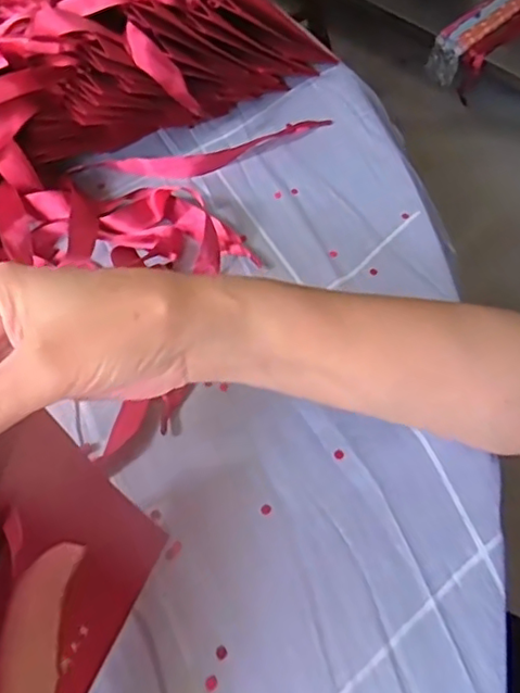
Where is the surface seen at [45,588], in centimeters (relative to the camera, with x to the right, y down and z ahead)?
(-7.0, 7.5, 22.9)

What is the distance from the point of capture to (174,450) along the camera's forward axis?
1.226 feet

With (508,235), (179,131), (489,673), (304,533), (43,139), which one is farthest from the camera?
(508,235)

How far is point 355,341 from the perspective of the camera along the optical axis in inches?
11.30

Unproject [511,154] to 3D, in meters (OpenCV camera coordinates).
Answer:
(0.666, -0.509, 1.639)

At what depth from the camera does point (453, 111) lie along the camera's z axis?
170.7 cm

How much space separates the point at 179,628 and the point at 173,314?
6.67 inches

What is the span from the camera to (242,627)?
1.092 ft

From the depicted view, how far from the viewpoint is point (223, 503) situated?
360 millimetres

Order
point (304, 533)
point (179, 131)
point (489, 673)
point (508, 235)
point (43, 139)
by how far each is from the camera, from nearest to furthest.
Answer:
point (489, 673) < point (304, 533) < point (43, 139) < point (179, 131) < point (508, 235)

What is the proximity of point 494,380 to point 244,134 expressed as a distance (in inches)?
11.29

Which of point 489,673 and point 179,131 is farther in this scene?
point 179,131

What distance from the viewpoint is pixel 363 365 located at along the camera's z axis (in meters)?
0.293

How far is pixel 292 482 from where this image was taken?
362 millimetres

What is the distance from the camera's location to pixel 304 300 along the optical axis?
0.909 ft

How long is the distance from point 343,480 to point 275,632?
0.253 feet

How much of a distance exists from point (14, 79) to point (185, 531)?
0.980 feet

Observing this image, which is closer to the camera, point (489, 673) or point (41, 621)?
point (41, 621)

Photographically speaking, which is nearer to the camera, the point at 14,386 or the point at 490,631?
the point at 14,386

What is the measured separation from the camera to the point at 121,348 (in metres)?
0.232

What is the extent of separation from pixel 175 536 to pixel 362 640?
0.101 meters

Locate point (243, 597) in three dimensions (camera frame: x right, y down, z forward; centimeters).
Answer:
(-0.8, 11.5, 33.9)

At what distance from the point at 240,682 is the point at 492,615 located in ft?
0.388
